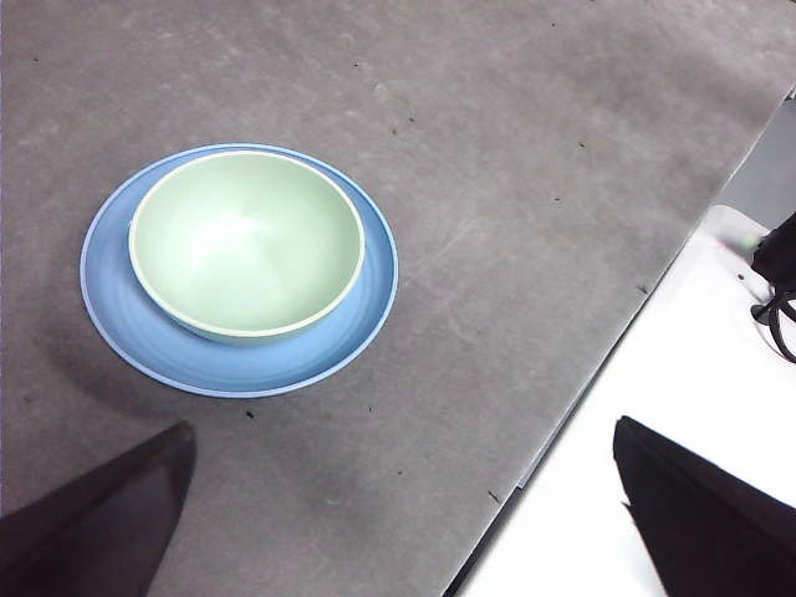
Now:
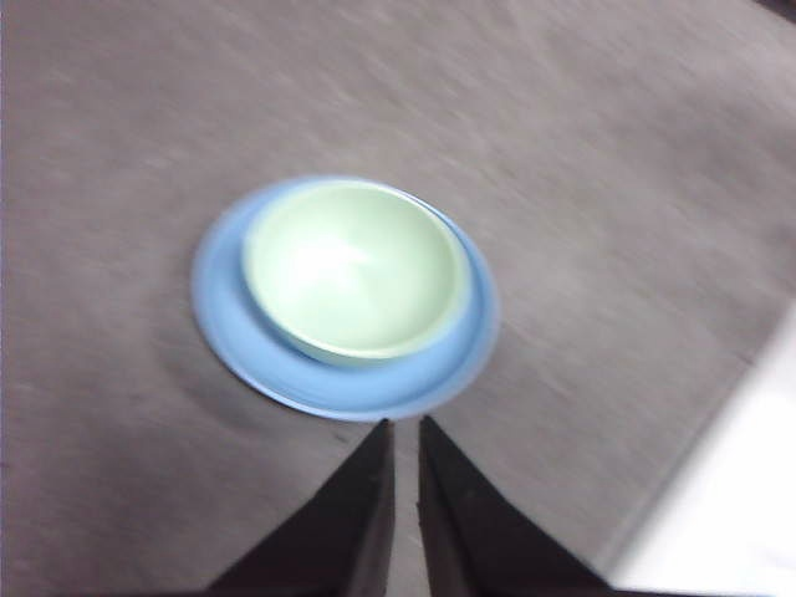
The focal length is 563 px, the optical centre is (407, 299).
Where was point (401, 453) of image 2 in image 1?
[312, 420]
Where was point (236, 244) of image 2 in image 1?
[123, 226]
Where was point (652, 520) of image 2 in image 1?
[555, 453]
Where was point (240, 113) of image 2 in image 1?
[118, 79]
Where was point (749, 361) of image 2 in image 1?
[648, 291]
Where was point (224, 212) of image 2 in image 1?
[109, 189]
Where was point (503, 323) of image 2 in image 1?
[409, 278]
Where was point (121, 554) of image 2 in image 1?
hidden
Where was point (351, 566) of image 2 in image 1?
on the gripper
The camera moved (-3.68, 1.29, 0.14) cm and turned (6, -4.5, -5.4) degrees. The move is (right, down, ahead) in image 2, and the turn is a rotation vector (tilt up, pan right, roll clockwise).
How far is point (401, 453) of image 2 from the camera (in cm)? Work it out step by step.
Same point in image 1: (312, 420)
Lens distortion: small
Without the rotation = (312, 420) rotated by (-6, 4.5, 5.4) degrees = (341, 474)
Shift in x = 341 - 401 = -60 px
Pixels from centre = 341 - 407 = -66 px
Depth = (focal length × move right - pixels from centre × move ahead) / shift = (563 × (-3.68) - (-66) × 0.14) / (-60) = (-2071.84 - (-9.24)) / (-60) = -2062.6 / (-60) = 34.4 cm
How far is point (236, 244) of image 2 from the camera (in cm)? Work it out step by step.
Same point in image 1: (123, 226)
Lens distortion: small
Without the rotation = (123, 226) rotated by (-6, 4.5, 5.4) degrees = (184, 264)
Shift in x = 184 - 236 = -52 px
Pixels from centre = 184 - 407 = -223 px
Depth = (focal length × move right - pixels from centre × move ahead) / shift = (563 × (-3.68) - (-223) × 0.14) / (-52) = (-2071.84 - (-31.22)) / (-52) = -2040.62 / (-52) = 39.2 cm
